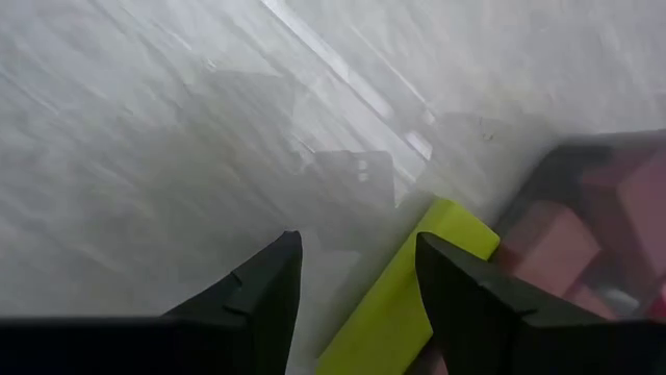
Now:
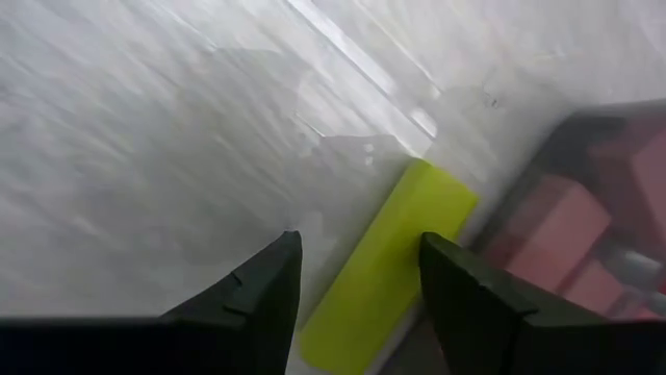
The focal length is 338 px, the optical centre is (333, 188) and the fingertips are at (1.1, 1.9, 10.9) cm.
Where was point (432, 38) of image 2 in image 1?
[426, 66]
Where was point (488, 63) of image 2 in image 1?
[480, 90]
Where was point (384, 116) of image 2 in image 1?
[378, 136]
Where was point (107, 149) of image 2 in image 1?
[115, 176]
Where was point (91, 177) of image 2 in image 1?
[99, 204]
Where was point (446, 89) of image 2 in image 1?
[440, 114]
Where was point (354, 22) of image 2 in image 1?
[350, 48]
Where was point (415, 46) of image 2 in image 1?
[410, 73]
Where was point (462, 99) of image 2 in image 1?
[455, 124]
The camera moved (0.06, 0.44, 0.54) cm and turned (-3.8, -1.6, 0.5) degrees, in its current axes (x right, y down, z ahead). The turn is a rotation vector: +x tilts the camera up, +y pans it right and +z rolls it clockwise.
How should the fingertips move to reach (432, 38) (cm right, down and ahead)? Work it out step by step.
Match in image 1: (426, 66)
Lens distortion: small
With the camera's turn undone = (426, 66) rotated by (3.8, 1.6, -0.5) degrees = (438, 38)
Disparity in x = 438 - 432 = 6 px, too small to triangulate
Depth ≈ 10.9 cm
Right of the camera = (x - centre x) · depth / focal length = (432 - 333) · 10.9 / 338 = 3.2 cm
Down from the camera = (y - centre y) · depth / focal length = (38 - 188) · 10.9 / 338 = -4.8 cm
Offset = (right, down, depth) - fingertips = (3.2, -4.8, 10.9) - (1.1, 1.9, 10.9) = (2.1, -6.7, 0.0) cm
If I closed now, would that point be between the fingertips? no
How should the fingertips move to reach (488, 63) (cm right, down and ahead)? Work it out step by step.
Match in image 1: (480, 90)
Lens distortion: small
With the camera's turn undone = (480, 90) rotated by (3.8, 1.6, -0.5) degrees = (494, 62)
Disparity in x = 494 - 488 = 6 px, too small to triangulate
Depth ≈ 11.5 cm
Right of the camera = (x - centre x) · depth / focal length = (488 - 333) · 11.5 / 338 = 5.3 cm
Down from the camera = (y - centre y) · depth / focal length = (63 - 188) · 11.5 / 338 = -4.3 cm
Offset = (right, down, depth) - fingertips = (5.3, -4.3, 11.5) - (1.1, 1.9, 10.9) = (4.2, -6.2, 0.6) cm
If I closed now, would that point be between the fingertips? no
